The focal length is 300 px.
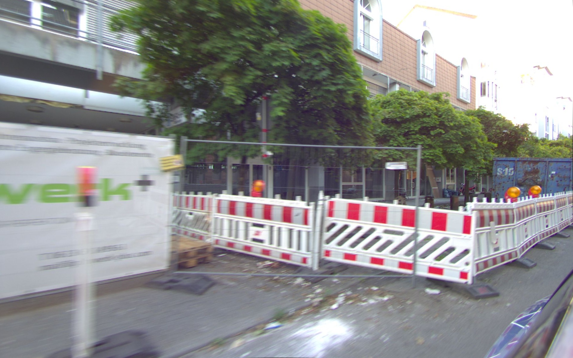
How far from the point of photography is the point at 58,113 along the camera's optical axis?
1043 centimetres

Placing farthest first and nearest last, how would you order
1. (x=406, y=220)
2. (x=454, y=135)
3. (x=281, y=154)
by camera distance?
(x=406, y=220), (x=454, y=135), (x=281, y=154)

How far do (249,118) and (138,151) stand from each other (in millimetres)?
3932

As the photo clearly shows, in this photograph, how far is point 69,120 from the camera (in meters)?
11.6

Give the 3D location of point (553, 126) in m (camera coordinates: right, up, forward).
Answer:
(49.69, 8.65, 54.36)

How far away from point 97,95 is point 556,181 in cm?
1656

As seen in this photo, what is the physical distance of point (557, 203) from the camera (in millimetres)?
8151

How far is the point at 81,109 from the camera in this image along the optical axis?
9.84 metres

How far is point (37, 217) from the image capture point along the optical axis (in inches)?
124

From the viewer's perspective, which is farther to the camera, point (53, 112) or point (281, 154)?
point (53, 112)

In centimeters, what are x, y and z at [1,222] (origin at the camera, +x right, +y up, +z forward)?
(-284, -45, 299)

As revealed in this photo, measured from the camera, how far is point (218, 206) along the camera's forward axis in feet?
18.1

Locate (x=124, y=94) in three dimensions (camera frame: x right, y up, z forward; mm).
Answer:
(-3277, 1626, 6139)

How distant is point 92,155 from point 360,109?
510 cm

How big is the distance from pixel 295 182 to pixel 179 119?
304 inches

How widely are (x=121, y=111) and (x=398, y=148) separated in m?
9.18

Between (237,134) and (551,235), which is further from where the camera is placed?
(551,235)

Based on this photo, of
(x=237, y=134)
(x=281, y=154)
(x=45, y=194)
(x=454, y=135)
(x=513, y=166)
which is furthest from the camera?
(x=513, y=166)

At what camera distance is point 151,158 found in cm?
387

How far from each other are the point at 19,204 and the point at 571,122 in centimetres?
8925

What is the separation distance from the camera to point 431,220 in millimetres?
10111

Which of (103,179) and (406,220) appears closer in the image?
(103,179)

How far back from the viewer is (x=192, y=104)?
797cm
